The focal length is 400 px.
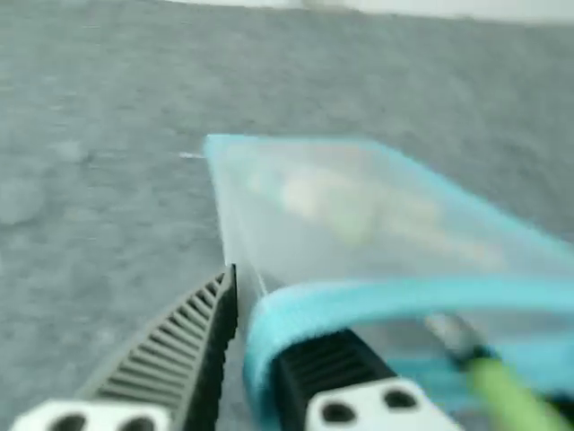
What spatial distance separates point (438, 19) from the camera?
1.137 feet

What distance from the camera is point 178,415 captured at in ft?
0.242

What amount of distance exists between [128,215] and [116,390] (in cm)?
17.0

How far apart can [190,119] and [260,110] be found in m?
0.048

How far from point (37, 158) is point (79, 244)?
0.072m

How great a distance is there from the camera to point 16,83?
0.286 metres

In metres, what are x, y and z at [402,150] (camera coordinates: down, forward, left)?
(-0.046, 0.270, -0.078)

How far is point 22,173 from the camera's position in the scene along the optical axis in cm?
24.7

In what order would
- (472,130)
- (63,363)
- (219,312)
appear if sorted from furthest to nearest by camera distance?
(472,130) > (63,363) > (219,312)

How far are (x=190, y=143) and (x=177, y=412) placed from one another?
0.697 feet

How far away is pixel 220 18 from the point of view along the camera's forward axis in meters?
0.333

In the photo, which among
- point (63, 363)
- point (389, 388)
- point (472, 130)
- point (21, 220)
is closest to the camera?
point (389, 388)

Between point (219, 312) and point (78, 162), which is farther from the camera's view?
point (78, 162)

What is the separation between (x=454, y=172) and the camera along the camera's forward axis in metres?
0.262

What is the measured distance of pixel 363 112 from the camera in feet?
0.939

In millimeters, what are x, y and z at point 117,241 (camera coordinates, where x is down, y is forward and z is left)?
(13, 227, 94)

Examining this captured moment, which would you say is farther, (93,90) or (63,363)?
(93,90)

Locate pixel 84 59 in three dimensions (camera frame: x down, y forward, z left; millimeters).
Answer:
(-117, 300, 148)

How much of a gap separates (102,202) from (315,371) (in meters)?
0.196

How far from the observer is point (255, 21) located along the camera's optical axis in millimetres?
333

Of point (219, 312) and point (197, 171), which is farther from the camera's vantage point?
point (197, 171)

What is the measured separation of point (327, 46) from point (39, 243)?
0.247 metres

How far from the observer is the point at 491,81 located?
308mm
